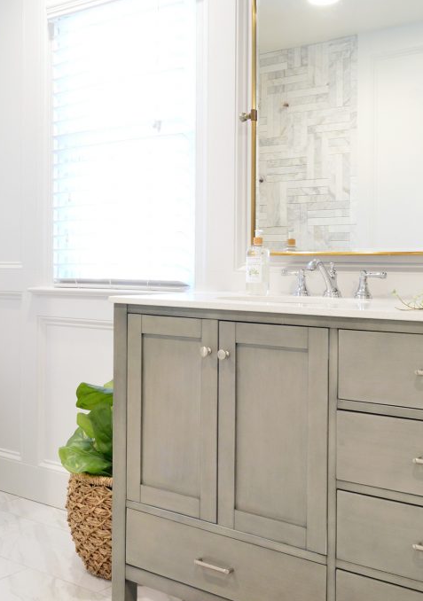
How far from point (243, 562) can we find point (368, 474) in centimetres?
42

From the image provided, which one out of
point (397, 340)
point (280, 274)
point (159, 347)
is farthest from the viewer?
point (280, 274)

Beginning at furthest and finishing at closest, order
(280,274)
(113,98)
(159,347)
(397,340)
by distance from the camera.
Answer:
(113,98)
(280,274)
(159,347)
(397,340)

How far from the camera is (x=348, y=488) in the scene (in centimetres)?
166

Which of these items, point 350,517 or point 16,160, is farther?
point 16,160

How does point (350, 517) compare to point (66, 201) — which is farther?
point (66, 201)

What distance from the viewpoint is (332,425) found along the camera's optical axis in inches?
66.0

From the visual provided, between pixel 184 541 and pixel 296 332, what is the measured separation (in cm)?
64

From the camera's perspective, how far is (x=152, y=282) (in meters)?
2.71

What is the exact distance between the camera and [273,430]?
177cm

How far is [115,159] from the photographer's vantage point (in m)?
2.84

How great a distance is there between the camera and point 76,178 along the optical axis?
296 cm

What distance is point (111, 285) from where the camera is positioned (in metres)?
2.84

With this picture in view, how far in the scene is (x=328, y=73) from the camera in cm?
221

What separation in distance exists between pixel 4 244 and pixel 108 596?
63.2 inches

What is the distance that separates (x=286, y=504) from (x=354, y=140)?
41.3 inches

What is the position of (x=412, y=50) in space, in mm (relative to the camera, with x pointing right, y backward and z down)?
(541, -2062, -675)

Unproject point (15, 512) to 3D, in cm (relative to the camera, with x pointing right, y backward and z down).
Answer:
(-78, -296, 84)

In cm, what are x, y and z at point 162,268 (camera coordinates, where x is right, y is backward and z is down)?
(-18, -271, -12)

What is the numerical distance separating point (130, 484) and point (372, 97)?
1.27 metres

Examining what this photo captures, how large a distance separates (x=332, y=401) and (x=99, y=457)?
990mm

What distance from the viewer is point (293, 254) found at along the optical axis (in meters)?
2.29

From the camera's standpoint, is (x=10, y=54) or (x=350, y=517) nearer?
(x=350, y=517)
